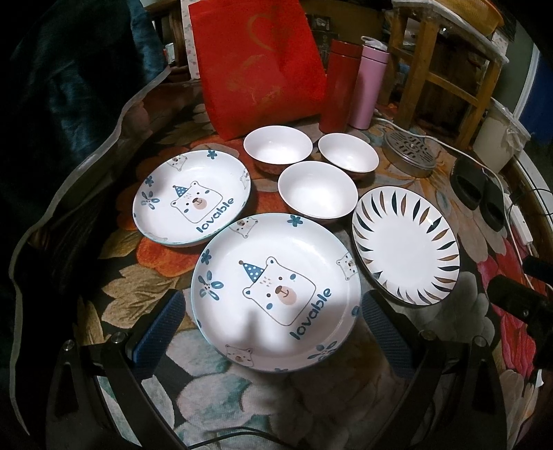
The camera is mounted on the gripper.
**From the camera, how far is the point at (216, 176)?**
The depth of the point at (216, 176) is 13.4 inches.

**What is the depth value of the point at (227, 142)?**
The camera is separated from the point at (227, 142) by 16.3 inches.

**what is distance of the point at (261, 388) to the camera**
The distance between the camera and the point at (261, 388) comes out to 7.4 inches.

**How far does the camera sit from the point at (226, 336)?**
From the lens, the point at (226, 336) is about 8.1 inches away.

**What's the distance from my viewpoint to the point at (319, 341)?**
The distance from the camera to the point at (319, 341) is 8.1 inches.

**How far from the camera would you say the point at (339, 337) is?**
By my estimate, the point at (339, 337) is 7.5 inches from the camera.

